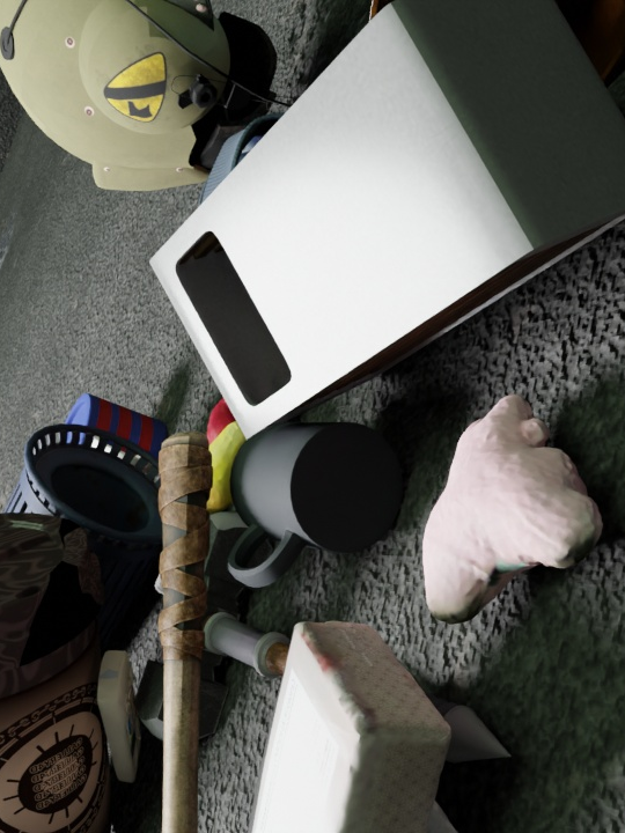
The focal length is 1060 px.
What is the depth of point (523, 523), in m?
0.444
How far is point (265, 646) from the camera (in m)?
0.558
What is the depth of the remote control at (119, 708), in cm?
72.4
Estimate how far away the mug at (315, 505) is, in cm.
60.1
